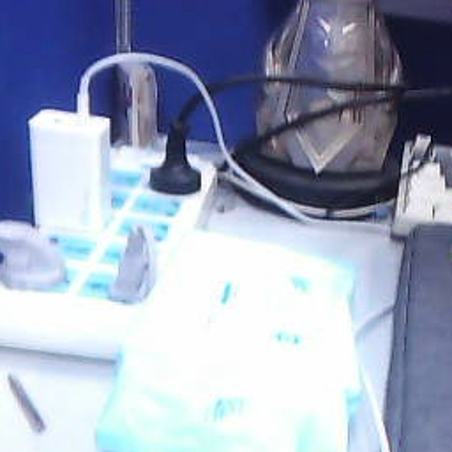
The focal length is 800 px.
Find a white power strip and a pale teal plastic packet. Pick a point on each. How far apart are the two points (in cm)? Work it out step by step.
White power strip: pixel (92, 251), depth ≈ 50.0 cm
Pale teal plastic packet: pixel (232, 368), depth ≈ 38.0 cm
Difference in the image plane ≈ 11.9 cm
Depth difference = 50.0 - 38.0 = 12.0 cm
Distance = √(difference in the image plane² + depth difference²) = √(11.9² + 12.0²) = 16.9 cm
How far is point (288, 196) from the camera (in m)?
0.671
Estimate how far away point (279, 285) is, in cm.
46.0
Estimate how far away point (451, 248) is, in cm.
59.5
